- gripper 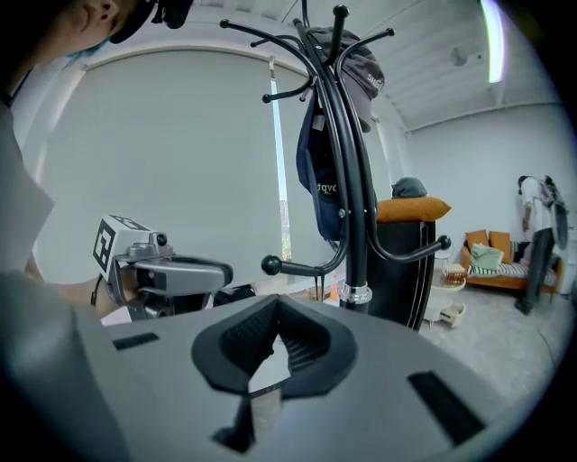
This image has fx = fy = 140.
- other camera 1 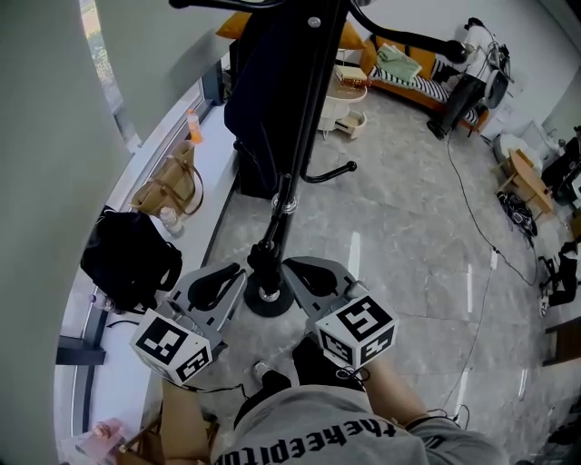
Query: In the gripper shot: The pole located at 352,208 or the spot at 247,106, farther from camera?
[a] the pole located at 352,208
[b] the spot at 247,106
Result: b
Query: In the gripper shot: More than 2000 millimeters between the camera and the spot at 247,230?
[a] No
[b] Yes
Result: a
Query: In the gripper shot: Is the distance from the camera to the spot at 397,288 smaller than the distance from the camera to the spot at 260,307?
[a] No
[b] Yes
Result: a
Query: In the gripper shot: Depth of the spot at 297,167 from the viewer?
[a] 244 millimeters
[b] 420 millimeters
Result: a
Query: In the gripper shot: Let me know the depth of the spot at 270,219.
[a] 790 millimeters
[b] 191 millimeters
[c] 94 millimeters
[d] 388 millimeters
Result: a
